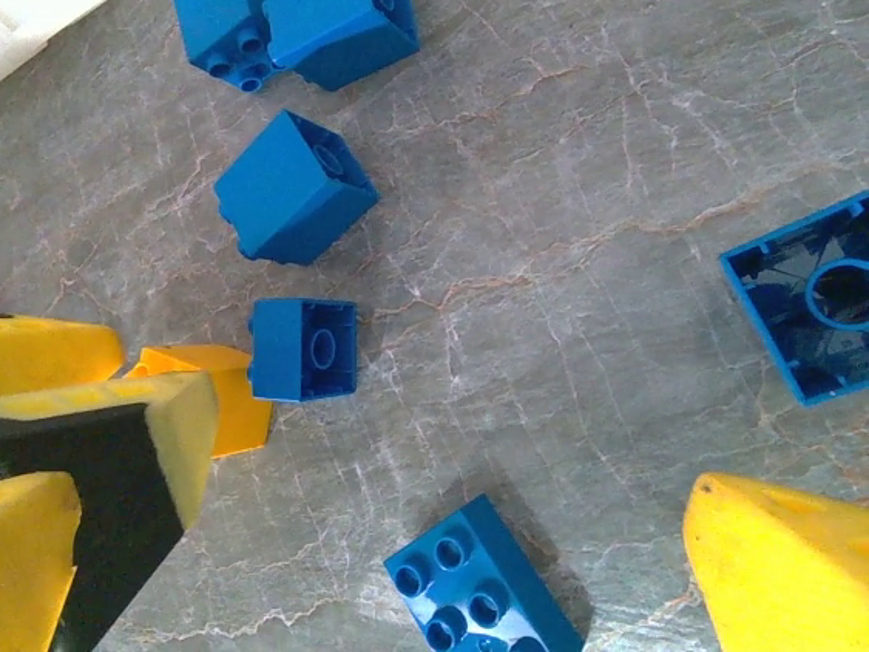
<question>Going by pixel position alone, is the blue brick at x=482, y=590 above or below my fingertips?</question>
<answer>below</answer>
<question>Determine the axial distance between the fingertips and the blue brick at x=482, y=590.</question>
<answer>3.8 cm</answer>
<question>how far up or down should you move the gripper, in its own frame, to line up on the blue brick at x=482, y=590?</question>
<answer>down by 7.2 cm</answer>
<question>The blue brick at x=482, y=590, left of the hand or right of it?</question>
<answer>right</answer>
